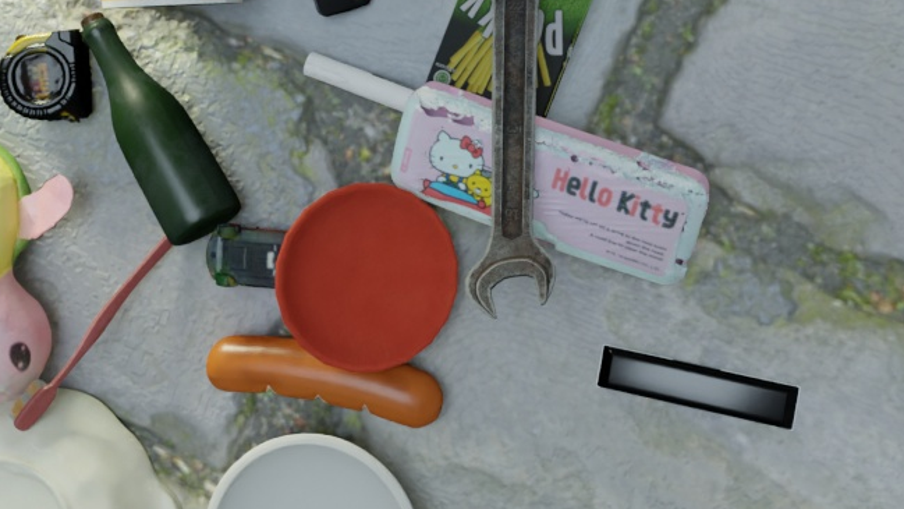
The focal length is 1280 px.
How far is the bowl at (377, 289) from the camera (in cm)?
83.6
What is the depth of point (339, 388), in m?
0.836
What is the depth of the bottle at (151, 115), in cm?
88.9
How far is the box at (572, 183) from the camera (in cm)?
81.2
